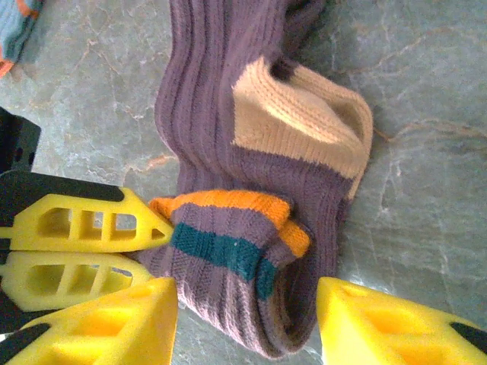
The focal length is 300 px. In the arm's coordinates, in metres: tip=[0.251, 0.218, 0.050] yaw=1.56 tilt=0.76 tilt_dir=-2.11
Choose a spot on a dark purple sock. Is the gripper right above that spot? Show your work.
Dark purple sock: pixel (205, 129)
Going straight down, the gripper lands at: (247, 291)
Offset right in the picture ≈ -0.035 m
Offset up in the picture ≈ 0.053 m
Picture right, in the arm's axes = (cos(yaw), sin(yaw)) = (cos(1.56), sin(1.56)) = (0.011, 1.000)
Picture up, in the arm's axes = (-sin(yaw), cos(yaw)) = (-1.000, 0.011)
Move = offset right × picture right + offset up × picture up = -0.035 × (0.011, 1.000) + 0.053 × (-1.000, 0.011) = (-0.053, -0.034) m
Goal = tip + move = (0.251, 0.218) + (-0.053, -0.034) = (0.198, 0.184) m
Distance to move = √((-0.053)² + (-0.034)²) = 0.063 m
Lined up (within 0.02 m)? 0.063 ≥ 0.02, so no
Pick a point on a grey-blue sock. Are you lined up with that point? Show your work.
Grey-blue sock: pixel (15, 30)
Going straight down, the gripper lands at: (247, 291)
Offset right in the picture ≈ -0.270 m
Offset up in the picture ≈ 0.147 m
Picture right, in the arm's axes = (cos(yaw), sin(yaw)) = (cos(1.56), sin(1.56)) = (0.011, 1.000)
Picture up, in the arm's axes = (-sin(yaw), cos(yaw)) = (-1.000, 0.011)
Move = offset right × picture right + offset up × picture up = -0.270 × (0.011, 1.000) + 0.147 × (-1.000, 0.011) = (-0.150, -0.268) m
Goal = tip + move = (0.251, 0.218) + (-0.150, -0.268) = (0.101, -0.050) m
Distance to move = √((-0.150)² + (-0.268)²) = 0.307 m
Lined up (within 0.02 m)? 0.307 ≥ 0.02, so no
